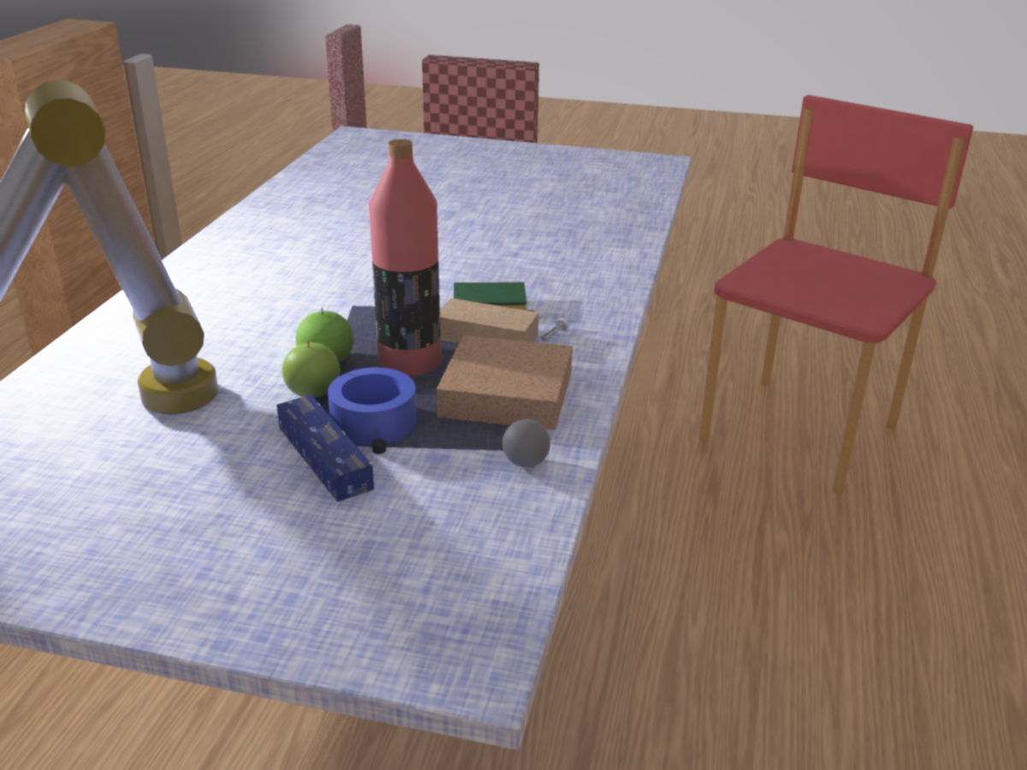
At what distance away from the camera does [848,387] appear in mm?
3059

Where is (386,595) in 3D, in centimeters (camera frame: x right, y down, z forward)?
(-12.7, 21.0, 103.5)

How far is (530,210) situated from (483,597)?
1069mm

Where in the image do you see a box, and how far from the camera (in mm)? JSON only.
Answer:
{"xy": [486, 322], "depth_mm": 1466}

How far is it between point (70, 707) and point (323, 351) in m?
1.104

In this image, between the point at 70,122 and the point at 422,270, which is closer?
the point at 70,122

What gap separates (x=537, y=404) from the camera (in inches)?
50.51

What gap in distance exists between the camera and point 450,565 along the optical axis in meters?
1.074

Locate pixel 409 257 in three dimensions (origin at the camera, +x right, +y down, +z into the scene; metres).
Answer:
(-0.133, -0.164, 1.322)

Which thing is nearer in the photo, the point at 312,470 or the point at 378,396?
the point at 312,470

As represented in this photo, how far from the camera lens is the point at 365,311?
1.576 meters

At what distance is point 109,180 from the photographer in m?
1.169

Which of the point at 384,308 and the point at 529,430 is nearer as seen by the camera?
the point at 529,430

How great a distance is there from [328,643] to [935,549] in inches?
73.17

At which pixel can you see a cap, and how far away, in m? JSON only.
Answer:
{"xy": [379, 446], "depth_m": 1.242}

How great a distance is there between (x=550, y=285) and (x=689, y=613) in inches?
36.02

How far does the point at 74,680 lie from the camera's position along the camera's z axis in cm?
203.8

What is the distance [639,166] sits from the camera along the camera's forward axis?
217.9cm

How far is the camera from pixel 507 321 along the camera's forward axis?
1.470 meters
